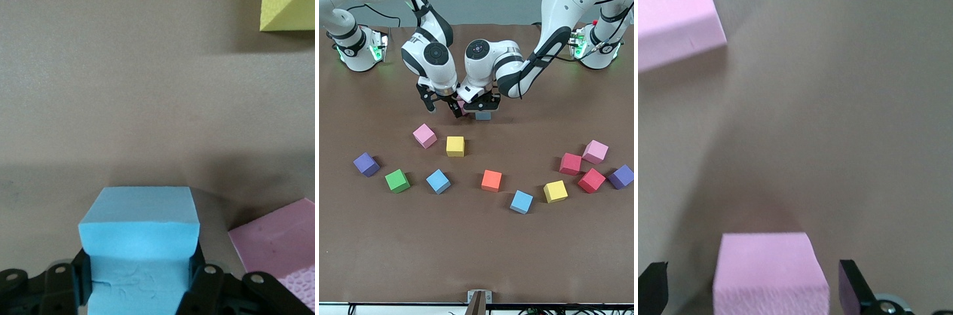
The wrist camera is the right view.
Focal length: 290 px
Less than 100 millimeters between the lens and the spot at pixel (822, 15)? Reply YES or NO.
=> NO
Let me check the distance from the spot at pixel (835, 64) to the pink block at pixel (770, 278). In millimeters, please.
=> That's roughly 137 millimeters.
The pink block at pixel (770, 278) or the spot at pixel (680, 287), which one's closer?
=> The pink block at pixel (770, 278) is closest.
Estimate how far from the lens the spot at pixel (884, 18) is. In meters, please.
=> It's roughly 0.192 meters from the lens.
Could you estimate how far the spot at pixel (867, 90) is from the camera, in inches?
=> 7.8 inches from the camera.
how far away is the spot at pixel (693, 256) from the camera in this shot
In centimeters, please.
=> That's 20.0 centimeters.
